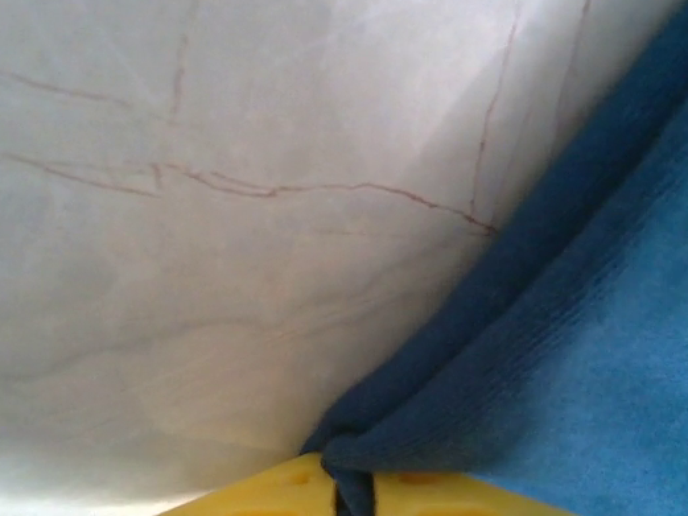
Quick one: depth of the spot at pixel 435,510? Reply in plain English. -> The z-distance from the camera to the spot at pixel 435,510 is 68 millimeters.
Let me know whether the spot at pixel 481,502 is farther from the camera than 50 millimeters. (yes/no) -> Yes
Let me know whether the spot at pixel 15,492 is farther from the camera than 40 millimeters. (yes/no) -> Yes
